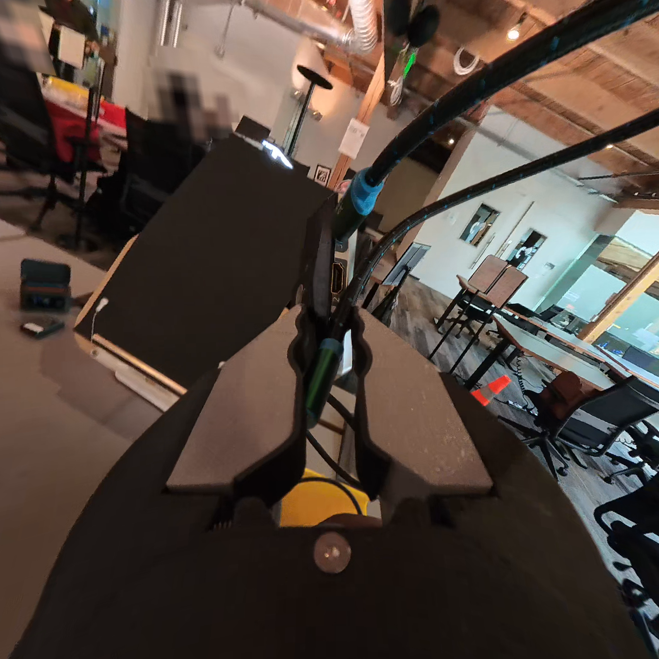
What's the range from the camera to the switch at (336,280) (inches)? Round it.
6 inches
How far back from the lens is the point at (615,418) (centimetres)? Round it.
221 centimetres
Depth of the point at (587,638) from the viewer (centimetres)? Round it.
4 centimetres
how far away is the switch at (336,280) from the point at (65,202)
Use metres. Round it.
3.34 metres
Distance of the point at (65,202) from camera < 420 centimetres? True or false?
True
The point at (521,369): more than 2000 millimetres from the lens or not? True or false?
True
